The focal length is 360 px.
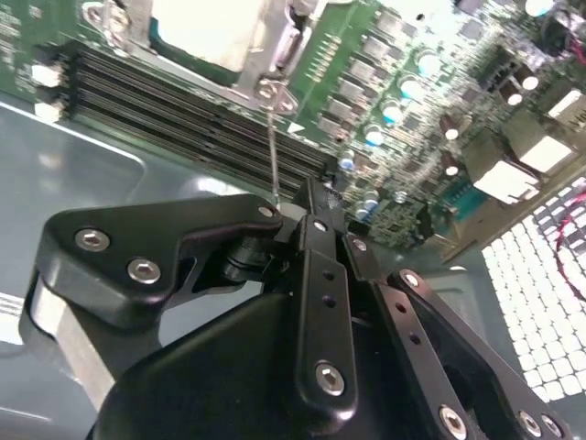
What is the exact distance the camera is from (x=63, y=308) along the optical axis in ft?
0.23

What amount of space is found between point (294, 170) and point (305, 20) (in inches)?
3.14

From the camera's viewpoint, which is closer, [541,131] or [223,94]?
[541,131]

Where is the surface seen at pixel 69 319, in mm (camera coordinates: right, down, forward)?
(-43, 20, 69)

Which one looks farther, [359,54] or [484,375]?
[359,54]

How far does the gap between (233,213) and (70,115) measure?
13.9 centimetres

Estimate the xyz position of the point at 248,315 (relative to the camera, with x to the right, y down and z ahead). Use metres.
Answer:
(-0.009, 0.022, 0.080)

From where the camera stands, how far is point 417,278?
12.4 centimetres

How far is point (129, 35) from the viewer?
15.9cm

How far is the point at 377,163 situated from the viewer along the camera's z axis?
7.88 inches

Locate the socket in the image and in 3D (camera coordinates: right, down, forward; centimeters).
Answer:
(279, 50), at (-0.5, -7.2, 15.7)

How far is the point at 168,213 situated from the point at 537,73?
16.6 cm

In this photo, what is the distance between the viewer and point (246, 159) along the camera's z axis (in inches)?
8.12

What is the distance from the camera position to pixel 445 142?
187 mm

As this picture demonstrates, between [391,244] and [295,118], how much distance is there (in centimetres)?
11.2

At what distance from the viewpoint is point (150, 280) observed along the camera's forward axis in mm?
71

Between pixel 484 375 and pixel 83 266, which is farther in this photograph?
pixel 484 375

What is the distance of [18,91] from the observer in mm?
191
